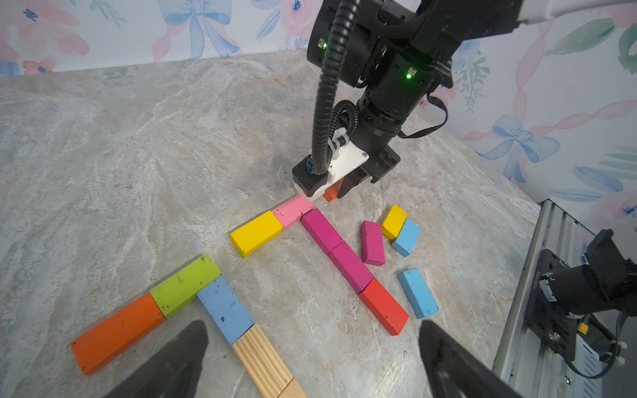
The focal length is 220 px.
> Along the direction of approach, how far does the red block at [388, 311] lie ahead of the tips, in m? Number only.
0.127
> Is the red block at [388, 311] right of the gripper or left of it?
right
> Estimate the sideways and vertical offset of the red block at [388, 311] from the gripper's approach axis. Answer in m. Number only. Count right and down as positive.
[0.092, 0.150]
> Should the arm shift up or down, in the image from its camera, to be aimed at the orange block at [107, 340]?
down
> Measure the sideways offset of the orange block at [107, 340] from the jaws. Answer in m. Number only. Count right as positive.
-0.178
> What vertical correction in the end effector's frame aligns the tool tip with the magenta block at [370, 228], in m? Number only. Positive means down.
0.100
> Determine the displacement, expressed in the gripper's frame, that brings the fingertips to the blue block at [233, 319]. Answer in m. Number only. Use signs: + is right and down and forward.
[-0.081, 0.113, 0.089]
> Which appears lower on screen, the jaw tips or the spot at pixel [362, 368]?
the spot at pixel [362, 368]
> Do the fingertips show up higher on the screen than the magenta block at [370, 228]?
no
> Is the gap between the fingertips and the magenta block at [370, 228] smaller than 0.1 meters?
no
